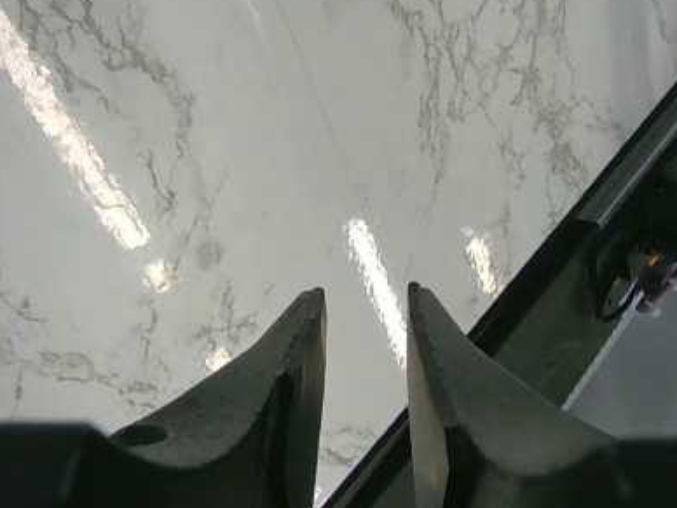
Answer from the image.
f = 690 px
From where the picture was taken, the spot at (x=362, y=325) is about 358 mm away.
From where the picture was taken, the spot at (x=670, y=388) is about 723 mm away.
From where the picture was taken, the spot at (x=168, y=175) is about 260 mm away.
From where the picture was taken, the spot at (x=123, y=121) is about 242 mm away.
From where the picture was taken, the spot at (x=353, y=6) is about 299 mm away.
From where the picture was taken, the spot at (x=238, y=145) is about 278 mm away.
